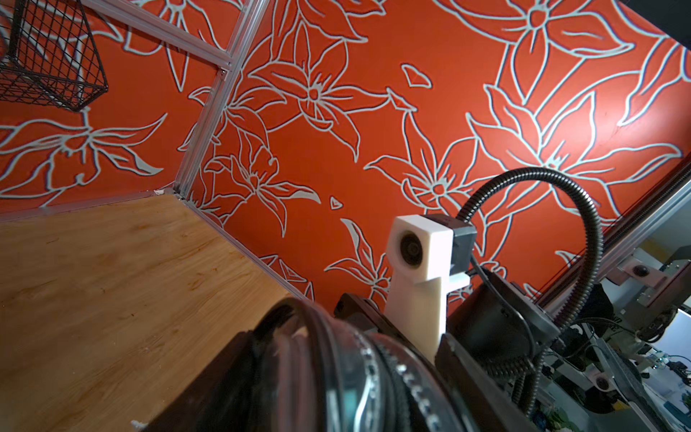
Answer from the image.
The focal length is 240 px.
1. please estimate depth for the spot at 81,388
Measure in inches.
That's 13 in.
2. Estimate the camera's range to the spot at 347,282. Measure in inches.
29 in from the camera.
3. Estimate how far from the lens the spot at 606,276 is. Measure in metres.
I'd estimate 0.56 m.
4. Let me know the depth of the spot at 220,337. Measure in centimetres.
The camera is 48 cm from the spot at 220,337.
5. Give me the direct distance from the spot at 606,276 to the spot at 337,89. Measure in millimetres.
Around 765 mm.
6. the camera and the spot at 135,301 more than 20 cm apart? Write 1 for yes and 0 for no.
1
